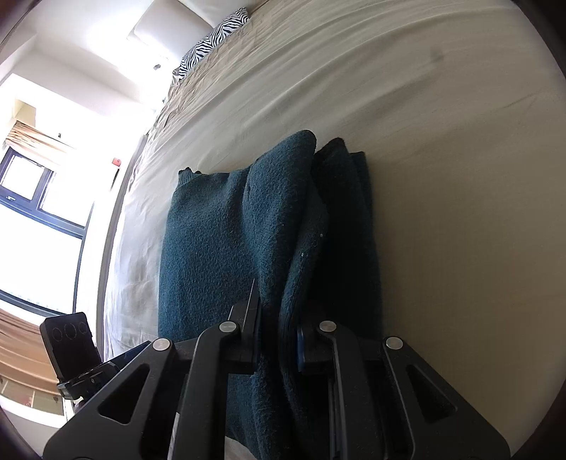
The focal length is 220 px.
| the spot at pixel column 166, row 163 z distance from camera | 508 millimeters |
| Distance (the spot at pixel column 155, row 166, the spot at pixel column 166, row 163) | 122 millimeters |
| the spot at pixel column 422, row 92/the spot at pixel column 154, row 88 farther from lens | The spot at pixel column 154, row 88 |
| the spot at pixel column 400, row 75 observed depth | 151 millimeters |
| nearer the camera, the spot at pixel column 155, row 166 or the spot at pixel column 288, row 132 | The spot at pixel column 288, row 132 |
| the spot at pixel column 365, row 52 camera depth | 187 millimeters |
